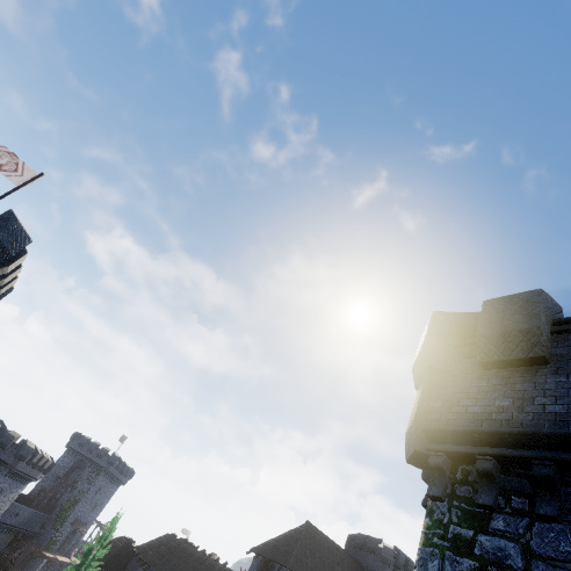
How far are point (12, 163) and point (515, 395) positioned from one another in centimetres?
2627

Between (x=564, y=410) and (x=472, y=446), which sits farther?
(x=472, y=446)

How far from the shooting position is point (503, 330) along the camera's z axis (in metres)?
8.09

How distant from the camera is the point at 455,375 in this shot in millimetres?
8742

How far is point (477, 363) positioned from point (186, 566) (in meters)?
41.2

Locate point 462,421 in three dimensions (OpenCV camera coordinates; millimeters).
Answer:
(3784, 2908, 7728)

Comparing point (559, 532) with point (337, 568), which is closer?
point (559, 532)

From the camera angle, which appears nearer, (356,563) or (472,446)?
(472,446)

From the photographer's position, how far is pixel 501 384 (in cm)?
772

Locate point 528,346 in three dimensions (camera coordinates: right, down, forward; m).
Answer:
(5.09, 1.28, 7.54)

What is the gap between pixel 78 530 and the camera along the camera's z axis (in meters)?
72.5

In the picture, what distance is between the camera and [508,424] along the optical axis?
7.01 m

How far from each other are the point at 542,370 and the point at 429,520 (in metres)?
3.77

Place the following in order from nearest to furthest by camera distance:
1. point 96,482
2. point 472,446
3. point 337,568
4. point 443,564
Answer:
point 443,564, point 472,446, point 337,568, point 96,482

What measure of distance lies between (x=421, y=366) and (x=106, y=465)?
8167cm

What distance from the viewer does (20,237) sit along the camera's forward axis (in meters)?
18.8

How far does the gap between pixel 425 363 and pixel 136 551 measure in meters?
56.5

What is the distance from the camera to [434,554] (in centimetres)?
672

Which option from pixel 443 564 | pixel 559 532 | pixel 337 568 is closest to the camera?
pixel 559 532

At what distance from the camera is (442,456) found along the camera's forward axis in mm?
7628

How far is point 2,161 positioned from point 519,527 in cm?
2722

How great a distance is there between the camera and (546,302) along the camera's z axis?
8.11m

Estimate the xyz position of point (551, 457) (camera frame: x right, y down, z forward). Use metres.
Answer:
(4.57, 2.96, 6.17)
